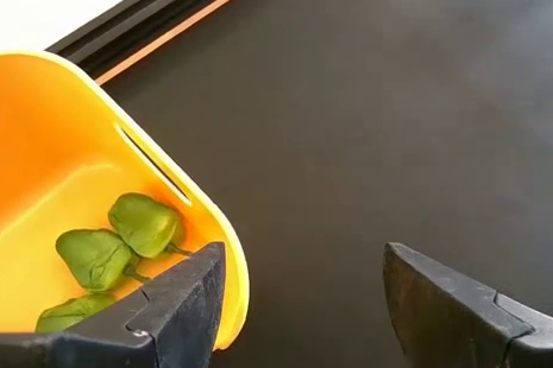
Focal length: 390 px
how far should the hand go to the side and up or down to be in front of the yellow basket @ (18, 148)
Use centimeters. 13.5 left, 1.2 up
How far away does the yellow basket @ (18, 148) sit from the point where this was shot? Use centimeters. Just the number. 18.8
